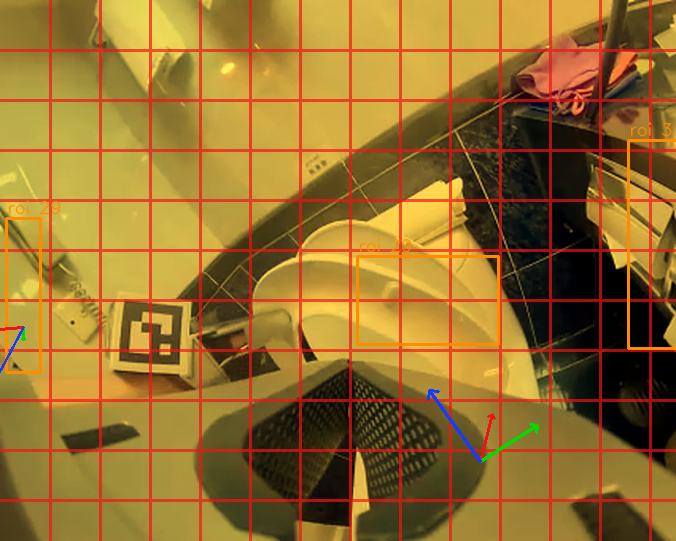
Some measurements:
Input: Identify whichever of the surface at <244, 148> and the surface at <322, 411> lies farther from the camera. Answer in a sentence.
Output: I'd go with the surface at <244, 148>.
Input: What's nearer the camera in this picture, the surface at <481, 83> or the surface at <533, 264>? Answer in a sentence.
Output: The surface at <481, 83> is closer.
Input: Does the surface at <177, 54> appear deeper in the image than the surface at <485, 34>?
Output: Yes.
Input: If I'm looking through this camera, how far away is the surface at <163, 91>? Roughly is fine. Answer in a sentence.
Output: The camera is 17 inches from the surface at <163, 91>.
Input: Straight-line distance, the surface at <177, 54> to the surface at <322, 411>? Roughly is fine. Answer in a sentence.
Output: That's roughly 26 inches.
